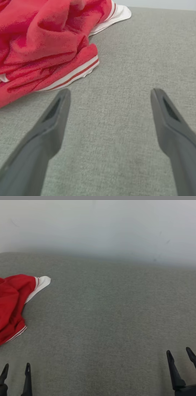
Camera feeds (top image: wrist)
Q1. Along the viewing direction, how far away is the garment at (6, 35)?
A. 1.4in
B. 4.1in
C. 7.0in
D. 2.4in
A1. C.

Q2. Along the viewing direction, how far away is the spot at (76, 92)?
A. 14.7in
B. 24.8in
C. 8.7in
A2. C.

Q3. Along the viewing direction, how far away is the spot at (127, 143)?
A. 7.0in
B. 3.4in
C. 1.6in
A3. A.

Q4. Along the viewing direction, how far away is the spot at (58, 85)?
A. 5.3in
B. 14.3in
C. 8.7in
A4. C.

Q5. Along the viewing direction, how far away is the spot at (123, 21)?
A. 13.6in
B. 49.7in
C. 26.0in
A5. A.

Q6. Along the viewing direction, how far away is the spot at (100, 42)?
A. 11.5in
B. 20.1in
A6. A.

